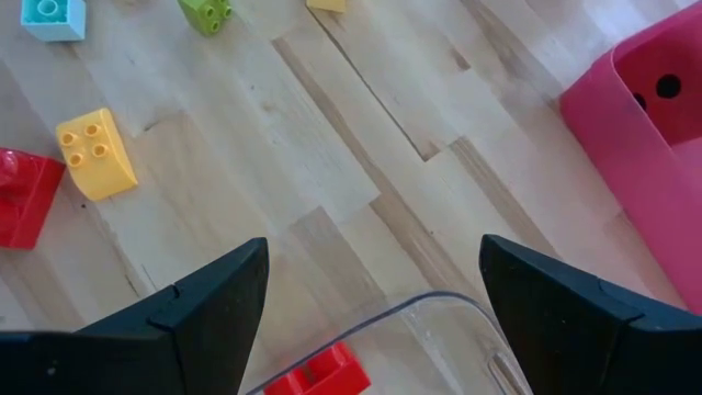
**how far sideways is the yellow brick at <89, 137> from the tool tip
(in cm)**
Compared with the fingertips, the yellow brick at <89, 137> sits off to the side by 19.1 centimetres left.

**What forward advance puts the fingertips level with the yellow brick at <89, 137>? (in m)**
Ignoring sideways offset, the yellow brick at <89, 137> is ahead of the fingertips along the tool axis by 0.147 metres.

